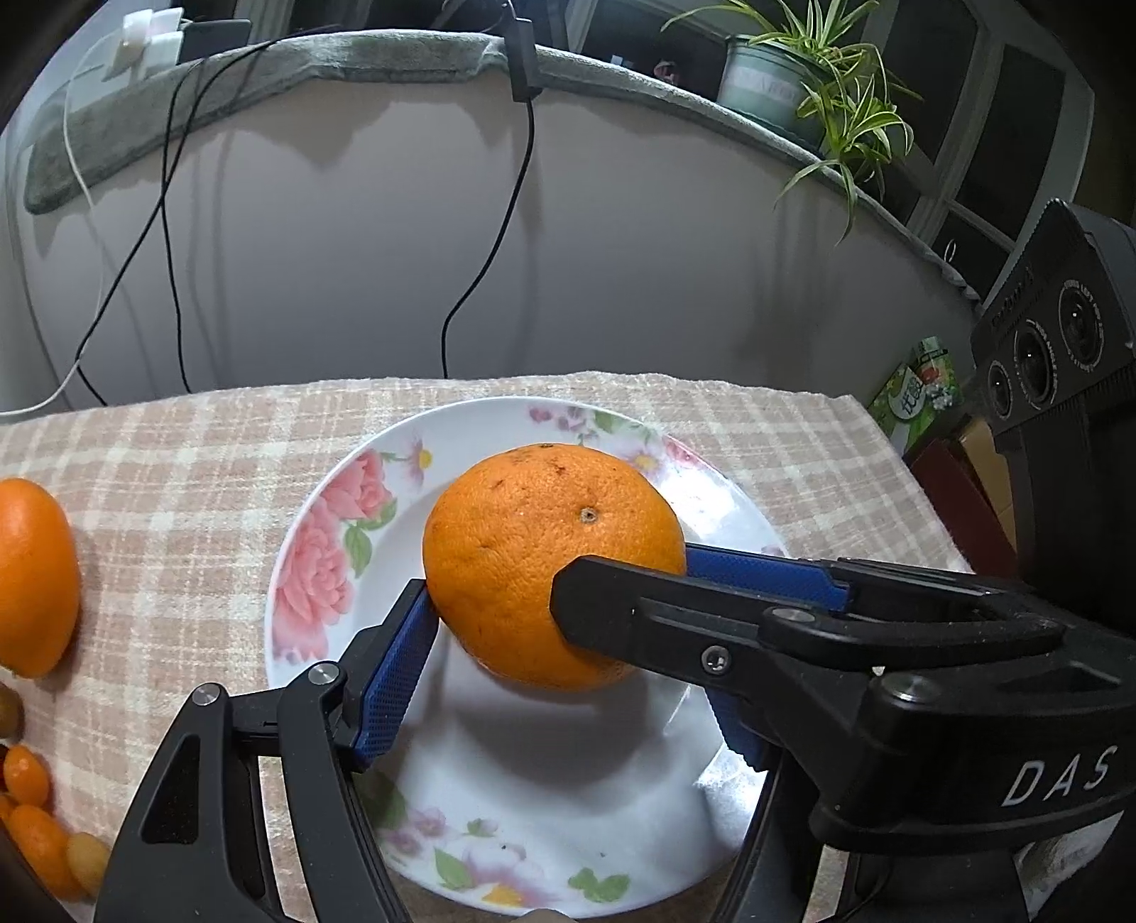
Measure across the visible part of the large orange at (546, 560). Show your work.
True size ≈ 6.4 cm
Edges: (487, 668), (605, 454)
Size in pixels = √((605 − 487)² + (668 − 454)²) = 244 px
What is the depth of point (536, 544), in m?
0.096
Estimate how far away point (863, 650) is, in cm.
4.3
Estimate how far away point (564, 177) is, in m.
0.284
